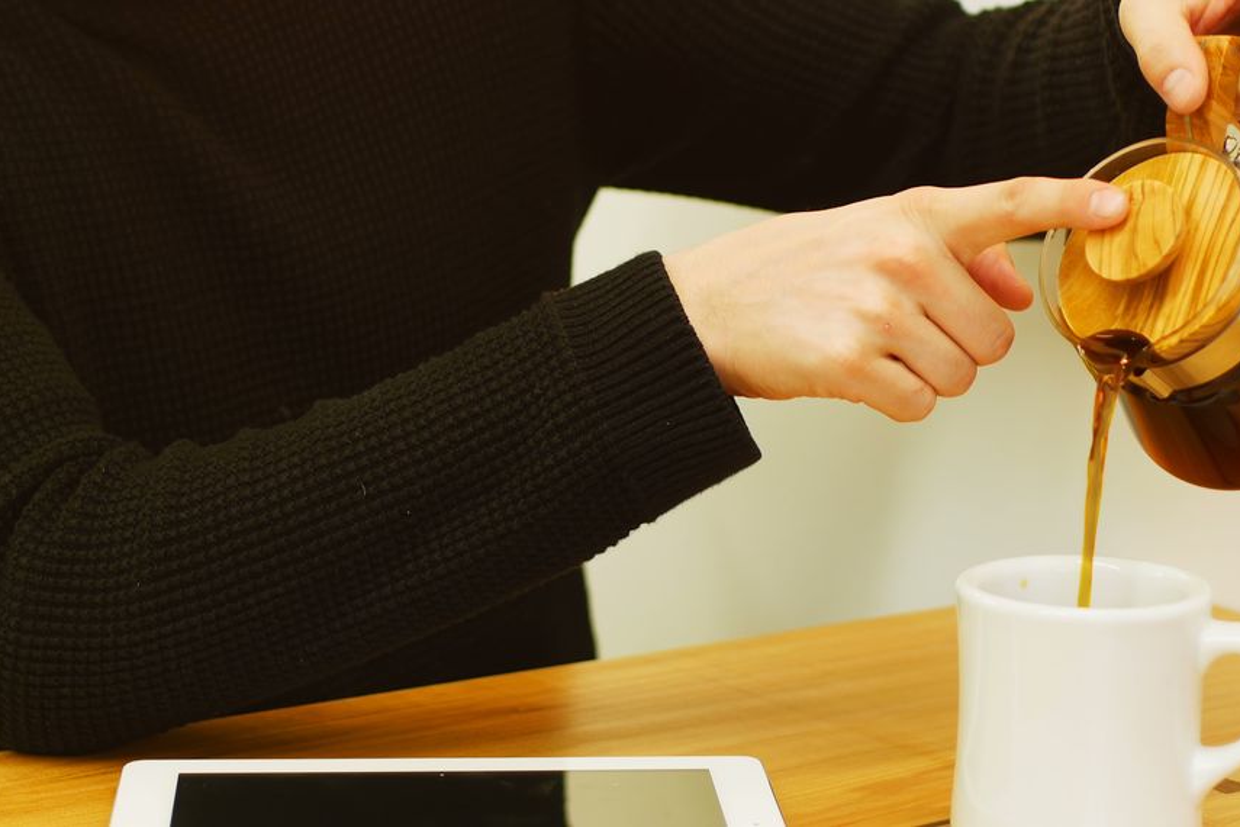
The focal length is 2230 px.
The mug rim at (1078, 612) length, in millimeters? -> 84 mm or so.
